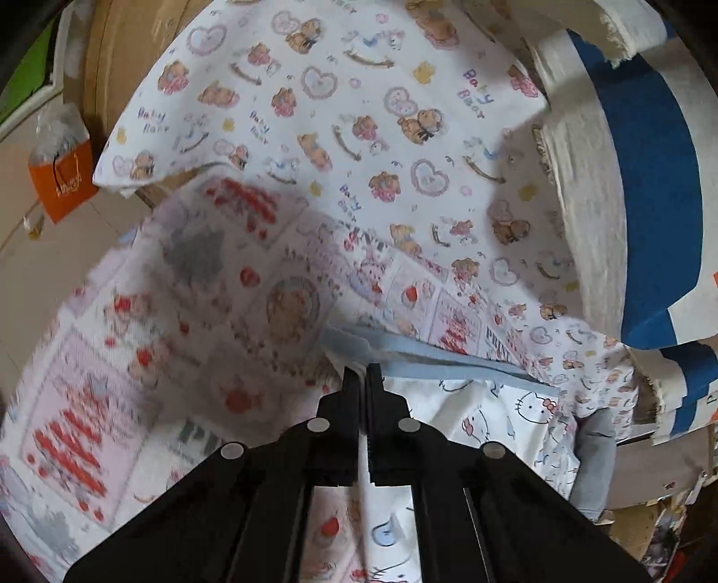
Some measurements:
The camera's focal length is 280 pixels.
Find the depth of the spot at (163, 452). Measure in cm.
7.7 cm
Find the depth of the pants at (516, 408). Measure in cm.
21.6 cm
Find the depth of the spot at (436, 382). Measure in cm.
17.1 cm
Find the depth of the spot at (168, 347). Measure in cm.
9.3 cm
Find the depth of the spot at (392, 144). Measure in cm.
20.6 cm
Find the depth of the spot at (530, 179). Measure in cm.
17.7 cm
